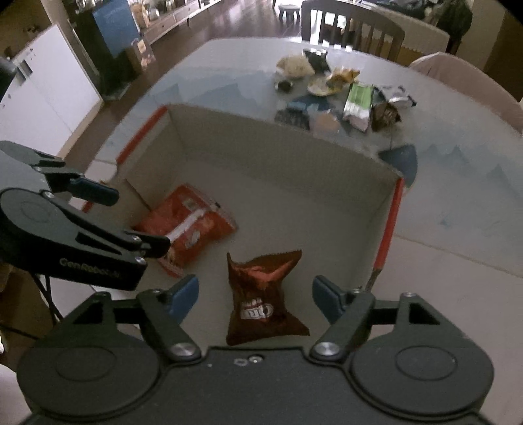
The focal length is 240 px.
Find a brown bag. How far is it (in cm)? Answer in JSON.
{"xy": [264, 300], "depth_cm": 21.3}
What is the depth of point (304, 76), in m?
0.421
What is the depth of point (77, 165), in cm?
142.9
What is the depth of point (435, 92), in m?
0.398
